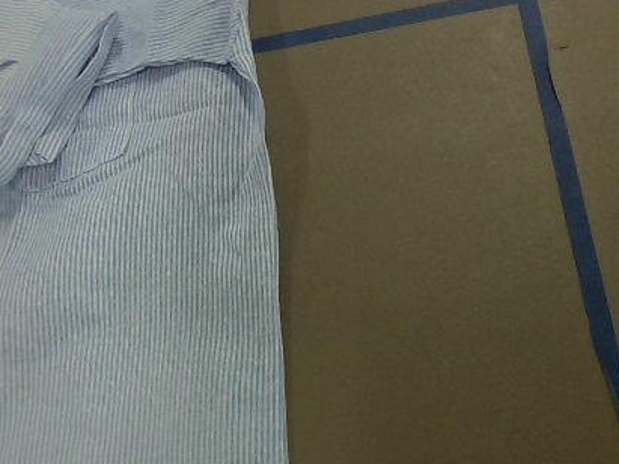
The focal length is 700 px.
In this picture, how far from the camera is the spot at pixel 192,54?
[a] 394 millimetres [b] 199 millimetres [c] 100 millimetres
a
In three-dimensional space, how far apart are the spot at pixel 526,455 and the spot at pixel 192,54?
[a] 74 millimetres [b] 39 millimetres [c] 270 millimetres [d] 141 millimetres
c
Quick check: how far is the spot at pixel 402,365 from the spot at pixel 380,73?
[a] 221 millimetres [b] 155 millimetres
b
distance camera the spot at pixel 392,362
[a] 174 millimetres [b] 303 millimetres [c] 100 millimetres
b
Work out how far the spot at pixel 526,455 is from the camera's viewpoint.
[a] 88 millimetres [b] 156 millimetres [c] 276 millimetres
c
